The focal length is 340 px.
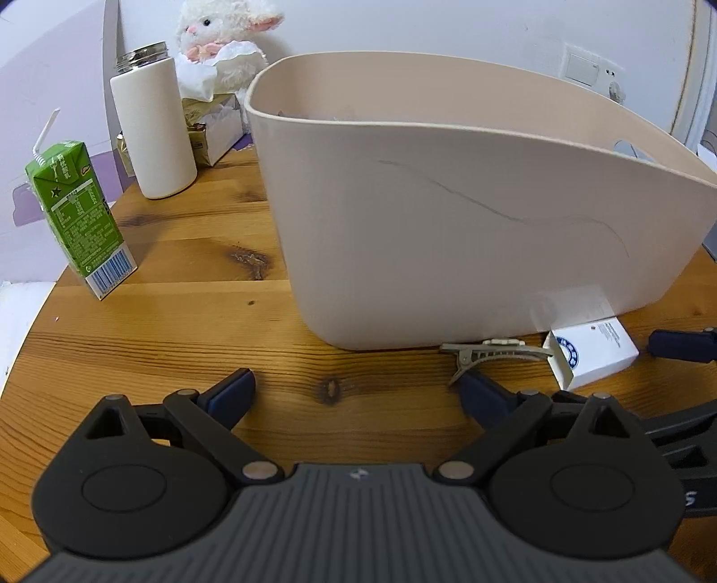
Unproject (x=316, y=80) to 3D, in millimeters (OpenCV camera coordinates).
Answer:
(-33, -161, 218)

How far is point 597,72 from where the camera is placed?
1.363ft

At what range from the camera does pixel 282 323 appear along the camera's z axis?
181 millimetres

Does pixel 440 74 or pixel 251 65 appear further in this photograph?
pixel 251 65

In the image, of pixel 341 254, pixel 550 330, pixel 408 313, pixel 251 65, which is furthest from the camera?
pixel 251 65

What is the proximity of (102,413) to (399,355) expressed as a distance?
13.5cm

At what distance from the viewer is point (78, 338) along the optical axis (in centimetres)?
16.5

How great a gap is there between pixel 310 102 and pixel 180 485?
0.836 feet

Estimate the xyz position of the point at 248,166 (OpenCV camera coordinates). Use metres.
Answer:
(-0.118, -0.130, 0.321)

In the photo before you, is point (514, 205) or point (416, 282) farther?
point (416, 282)

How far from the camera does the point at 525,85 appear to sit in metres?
0.234

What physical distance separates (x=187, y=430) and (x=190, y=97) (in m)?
0.376

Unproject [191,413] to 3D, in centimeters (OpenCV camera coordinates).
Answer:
(-4.7, 3.4, 8.0)

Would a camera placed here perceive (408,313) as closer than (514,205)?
No

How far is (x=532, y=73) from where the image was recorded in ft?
0.743

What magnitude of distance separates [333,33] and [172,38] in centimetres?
27.1

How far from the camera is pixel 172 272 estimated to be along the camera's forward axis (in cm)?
20.9

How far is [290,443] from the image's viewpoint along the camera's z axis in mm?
134

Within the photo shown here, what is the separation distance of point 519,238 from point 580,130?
0.846ft

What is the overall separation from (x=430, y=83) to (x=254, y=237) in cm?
18.9

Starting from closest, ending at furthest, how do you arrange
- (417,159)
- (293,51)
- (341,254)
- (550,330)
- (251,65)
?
(417,159) → (341,254) → (550,330) → (251,65) → (293,51)

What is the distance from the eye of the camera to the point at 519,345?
154mm

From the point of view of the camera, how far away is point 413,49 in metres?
0.429
